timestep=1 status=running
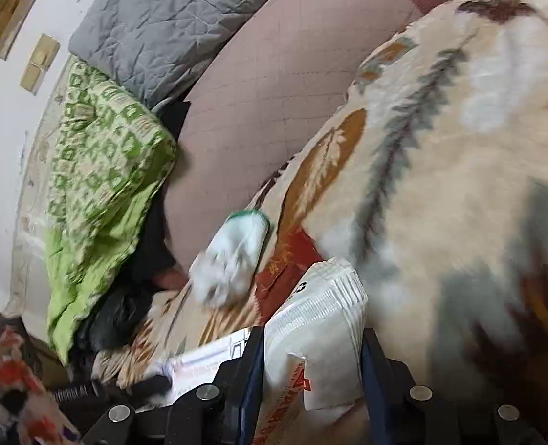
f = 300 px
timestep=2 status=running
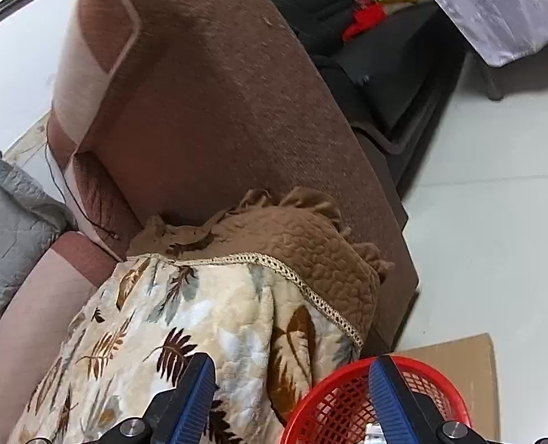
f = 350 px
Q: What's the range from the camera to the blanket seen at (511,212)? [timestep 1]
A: 9.9 cm.
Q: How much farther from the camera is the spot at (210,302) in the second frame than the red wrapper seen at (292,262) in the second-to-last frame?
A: 22.8 cm.
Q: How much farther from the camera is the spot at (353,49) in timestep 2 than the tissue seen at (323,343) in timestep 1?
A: 116.0 cm.
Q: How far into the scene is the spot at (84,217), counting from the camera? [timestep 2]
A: 94.7 cm.
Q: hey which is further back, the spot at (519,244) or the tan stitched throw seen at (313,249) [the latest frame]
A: The spot at (519,244).
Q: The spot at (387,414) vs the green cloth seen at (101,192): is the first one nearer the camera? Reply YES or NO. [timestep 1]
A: YES.
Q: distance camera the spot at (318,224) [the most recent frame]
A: 45.8 cm.
